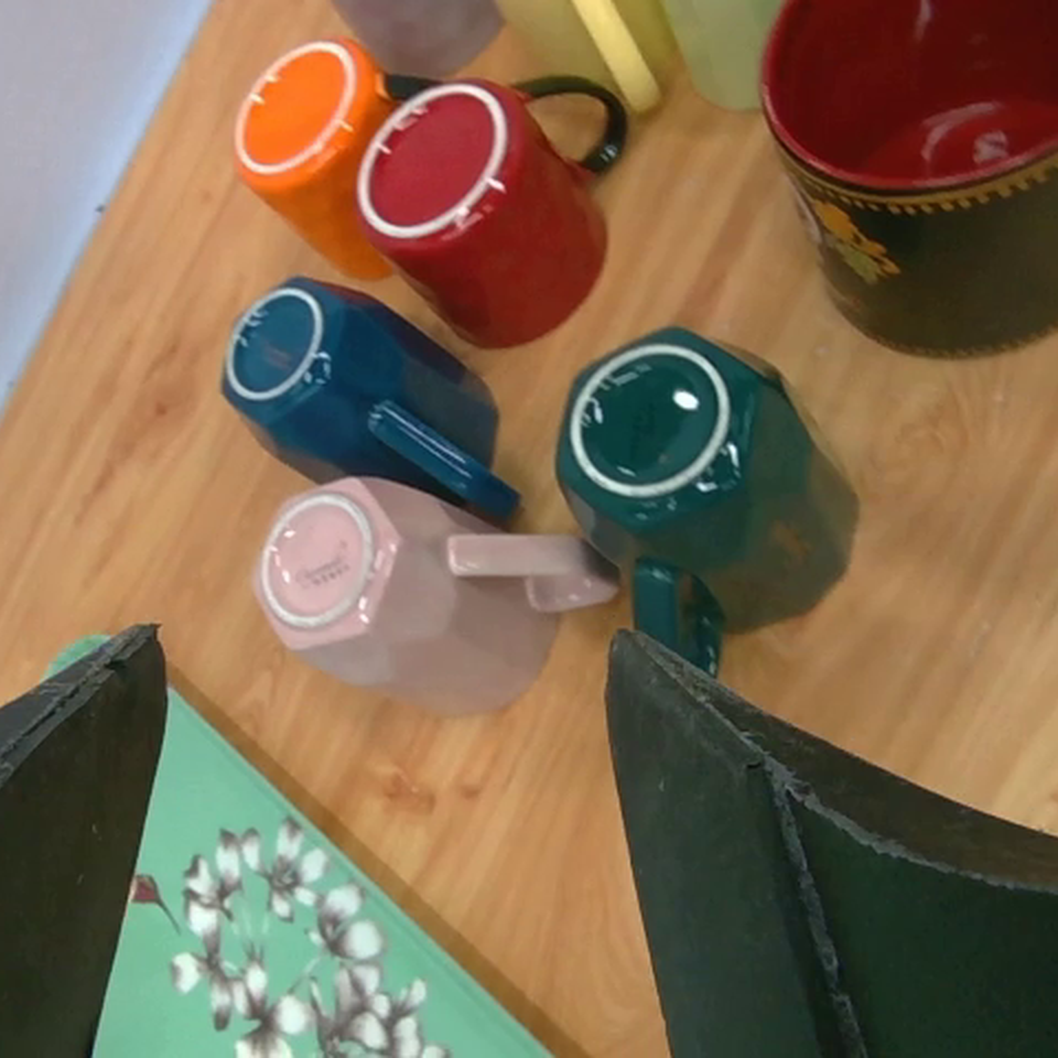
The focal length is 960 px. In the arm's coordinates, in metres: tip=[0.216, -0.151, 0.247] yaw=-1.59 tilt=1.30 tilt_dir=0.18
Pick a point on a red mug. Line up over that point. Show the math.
Red mug: pixel (481, 214)
Going straight down, the gripper lands at: (760, 782)
Offset right in the image: about -0.059 m
Offset up in the image: about 0.209 m
Image right, in the arm's axes = (cos(yaw), sin(yaw)) = (cos(-1.59), sin(-1.59)) = (-0.019, -1.000)
Image up, in the arm's axes = (-sin(yaw), cos(yaw)) = (1.000, -0.019)
Move = offset right * image right + offset up * image up = -0.059 * (-0.019, -1.000) + 0.209 * (1.000, -0.019) = (0.210, 0.055) m
New position = tip + move = (0.216, -0.151) + (0.210, 0.055) = (0.426, -0.096) m
Length of the move = sqrt(0.210^2 + 0.055^2) = 0.217 m
Lined up to begin with (within 0.02 m)? 0.217 >= 0.02, so no
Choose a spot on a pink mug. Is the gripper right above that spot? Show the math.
Pink mug: pixel (411, 596)
Going straight down, the gripper lands at: (760, 782)
Offset right in the image: about -0.083 m
Offset up in the image: about 0.056 m
Image right, in the arm's axes = (cos(yaw), sin(yaw)) = (cos(-1.59), sin(-1.59)) = (-0.019, -1.000)
Image up, in the arm's axes = (-sin(yaw), cos(yaw)) = (1.000, -0.019)
Move = offset right * image right + offset up * image up = -0.083 * (-0.019, -1.000) + 0.056 * (1.000, -0.019) = (0.058, 0.082) m
New position = tip + move = (0.216, -0.151) + (0.058, 0.082) = (0.274, -0.069) m
Length of the move = sqrt(0.058^2 + 0.082^2) = 0.100 m
Lined up (within 0.02 m)? 0.100 >= 0.02, so no
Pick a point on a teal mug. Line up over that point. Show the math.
Teal mug: pixel (708, 494)
Going straight down, the gripper lands at: (760, 782)
Offset right in the image: about 0.020 m, after correcting for the viewing angle (in raw pixels, the point is left of the landing spot)
Offset up in the image: about 0.067 m
Image right, in the arm's axes = (cos(yaw), sin(yaw)) = (cos(-1.59), sin(-1.59)) = (-0.019, -1.000)
Image up, in the arm's axes = (-sin(yaw), cos(yaw)) = (1.000, -0.019)
Move = offset right * image right + offset up * image up = 0.020 * (-0.019, -1.000) + 0.067 * (1.000, -0.019) = (0.067, -0.021) m
New position = tip + move = (0.216, -0.151) + (0.067, -0.021) = (0.283, -0.172) m
Length of the move = sqrt(0.067^2 + (-0.021)^2) = 0.070 m
Lined up to begin with (within 0.02 m)? 0.070 >= 0.02, so no
